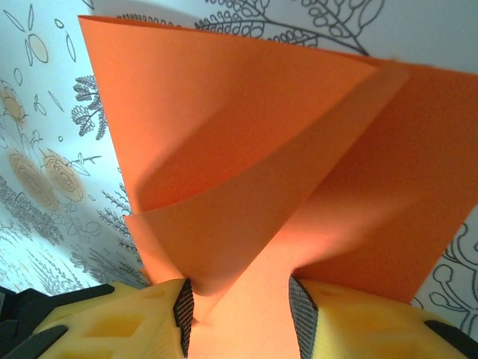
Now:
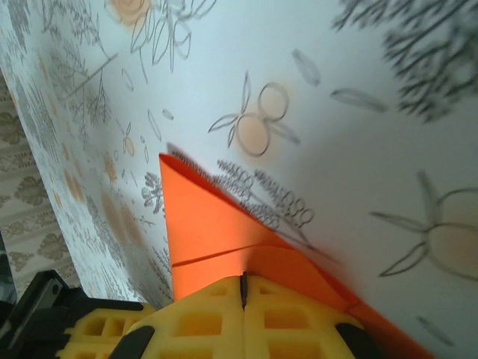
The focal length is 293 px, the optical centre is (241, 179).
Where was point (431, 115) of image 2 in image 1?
out of view
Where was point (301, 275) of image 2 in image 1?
[357, 113]
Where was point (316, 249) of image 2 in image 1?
[384, 60]
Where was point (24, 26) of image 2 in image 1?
out of view
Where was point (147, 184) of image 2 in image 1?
[80, 98]
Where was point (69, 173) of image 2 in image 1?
out of view
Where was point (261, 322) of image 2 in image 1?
on the gripper
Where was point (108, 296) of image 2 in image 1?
[47, 288]
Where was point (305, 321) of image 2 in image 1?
on the gripper
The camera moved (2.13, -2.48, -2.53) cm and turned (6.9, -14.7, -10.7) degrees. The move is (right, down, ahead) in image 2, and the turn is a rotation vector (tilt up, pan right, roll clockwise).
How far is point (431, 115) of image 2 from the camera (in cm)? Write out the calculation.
Same point in image 1: out of view, so can't triangulate
Estimated depth ≈ 4.2 cm
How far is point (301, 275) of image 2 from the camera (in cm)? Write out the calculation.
Same point in image 1: (357, 113)
Lens distortion: small
Corrected for the turn = (357, 113) rotated by (-6.9, 14.7, 10.7) degrees = (462, 175)
Parallax in x = 462 − 301 = 161 px
Pixels from centre = 462 − 241 = 221 px
Depth = (focal length × move right − pixels from centre × move ahead) / parallax = (293 × 2.13 − 221 × (-2.53)) / 161 = (624.09 − (-559.13)) / 161 = 1183.22 / 161 = 7.3 cm
